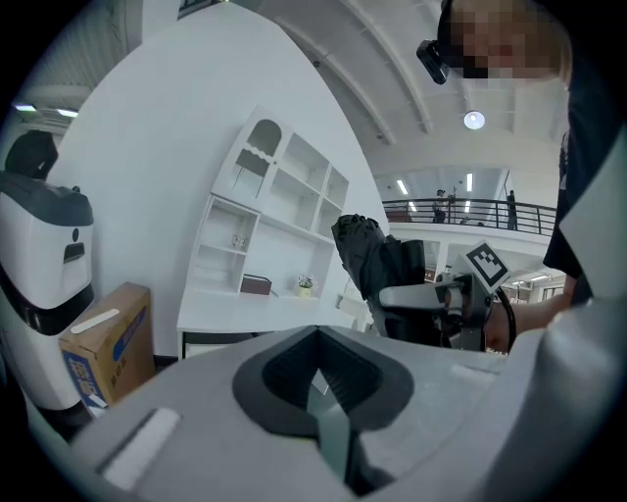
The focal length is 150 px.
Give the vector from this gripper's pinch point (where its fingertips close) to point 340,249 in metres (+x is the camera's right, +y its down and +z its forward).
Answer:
(0.032, -0.058, 0.123)

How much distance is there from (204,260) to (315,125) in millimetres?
1582

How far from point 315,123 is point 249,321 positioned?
69.55 inches

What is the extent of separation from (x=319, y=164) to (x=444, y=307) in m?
1.317

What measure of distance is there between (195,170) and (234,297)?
81.0 cm

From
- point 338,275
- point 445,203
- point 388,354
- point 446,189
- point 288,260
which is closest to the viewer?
point 388,354

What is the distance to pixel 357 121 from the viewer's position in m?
4.083

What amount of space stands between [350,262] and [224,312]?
59.5cm

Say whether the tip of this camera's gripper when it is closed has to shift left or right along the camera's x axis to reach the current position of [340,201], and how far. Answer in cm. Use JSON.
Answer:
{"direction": "right", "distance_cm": 22.1}

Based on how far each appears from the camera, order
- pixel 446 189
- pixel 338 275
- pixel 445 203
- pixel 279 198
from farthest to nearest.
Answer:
pixel 446 189
pixel 445 203
pixel 338 275
pixel 279 198

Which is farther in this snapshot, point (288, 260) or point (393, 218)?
point (393, 218)

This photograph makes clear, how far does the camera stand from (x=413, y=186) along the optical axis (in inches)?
198.16

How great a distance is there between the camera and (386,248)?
0.181 metres

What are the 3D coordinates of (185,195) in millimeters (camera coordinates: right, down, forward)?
(-774, -339, 684)

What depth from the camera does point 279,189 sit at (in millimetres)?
1093

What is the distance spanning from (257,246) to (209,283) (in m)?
0.419

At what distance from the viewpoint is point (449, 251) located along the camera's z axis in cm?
344.9

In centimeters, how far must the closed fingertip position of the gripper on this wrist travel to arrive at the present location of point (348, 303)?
176.1

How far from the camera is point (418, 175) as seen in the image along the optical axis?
4537mm

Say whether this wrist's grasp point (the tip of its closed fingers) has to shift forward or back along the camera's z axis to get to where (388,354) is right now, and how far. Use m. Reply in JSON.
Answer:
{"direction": "back", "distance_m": 0.047}

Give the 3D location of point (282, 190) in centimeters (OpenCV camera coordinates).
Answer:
(-26.0, -48.9, 111.0)

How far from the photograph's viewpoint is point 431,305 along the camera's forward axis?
0.446 ft

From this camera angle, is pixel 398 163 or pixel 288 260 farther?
pixel 398 163

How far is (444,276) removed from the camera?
0.605 ft

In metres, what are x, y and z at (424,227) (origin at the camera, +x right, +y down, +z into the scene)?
(3.055, -0.680, 3.570)

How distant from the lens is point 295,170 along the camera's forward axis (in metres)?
1.159
